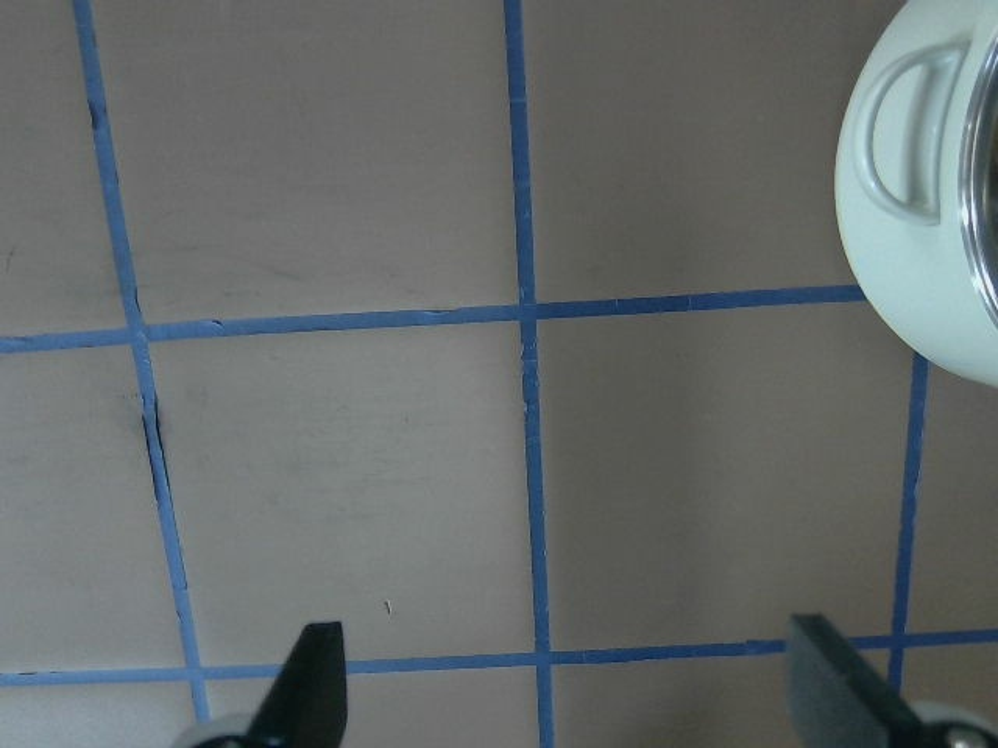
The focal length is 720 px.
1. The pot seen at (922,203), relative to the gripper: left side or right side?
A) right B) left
A
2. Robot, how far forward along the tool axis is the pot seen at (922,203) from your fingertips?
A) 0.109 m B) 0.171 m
B
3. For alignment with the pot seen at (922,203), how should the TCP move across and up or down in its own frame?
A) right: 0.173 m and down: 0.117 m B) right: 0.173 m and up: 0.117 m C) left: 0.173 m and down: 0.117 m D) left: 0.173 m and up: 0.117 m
B
